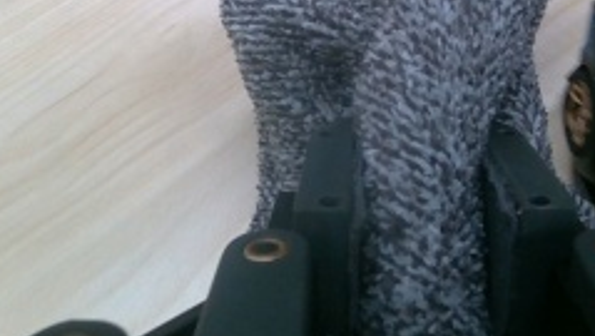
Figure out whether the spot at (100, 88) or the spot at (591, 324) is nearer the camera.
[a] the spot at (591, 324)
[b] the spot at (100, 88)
[a]
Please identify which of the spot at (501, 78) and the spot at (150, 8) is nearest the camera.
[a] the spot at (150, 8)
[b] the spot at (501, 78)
[b]
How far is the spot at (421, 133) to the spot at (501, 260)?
2.0 centimeters
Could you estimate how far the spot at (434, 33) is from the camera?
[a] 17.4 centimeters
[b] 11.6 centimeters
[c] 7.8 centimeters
[c]
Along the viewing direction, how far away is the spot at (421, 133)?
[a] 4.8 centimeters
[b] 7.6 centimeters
[b]
